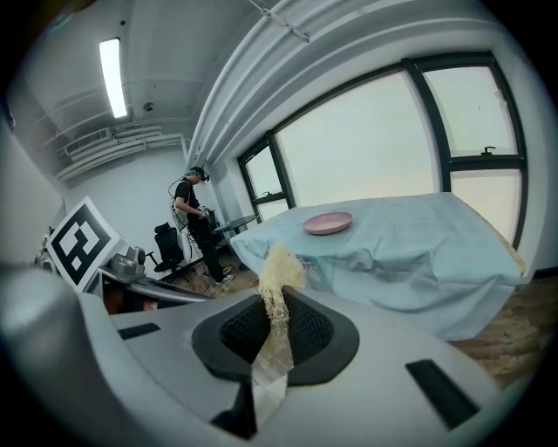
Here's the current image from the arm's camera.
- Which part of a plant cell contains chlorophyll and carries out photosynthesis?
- The chloroplast contains chlorophyll and carries out photosynthesis.
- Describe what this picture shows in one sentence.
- A wide-angle view from a gripper shows a cloth-covered table with a plate on it, large windows behind, and a person standing in the background of a white room.
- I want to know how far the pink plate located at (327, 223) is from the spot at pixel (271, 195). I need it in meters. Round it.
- About 1.4 m
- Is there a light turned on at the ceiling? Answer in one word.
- Yes
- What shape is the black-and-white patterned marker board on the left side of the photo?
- The marker board is square.
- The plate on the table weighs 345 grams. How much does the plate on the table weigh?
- The plate weighs 345 grams.
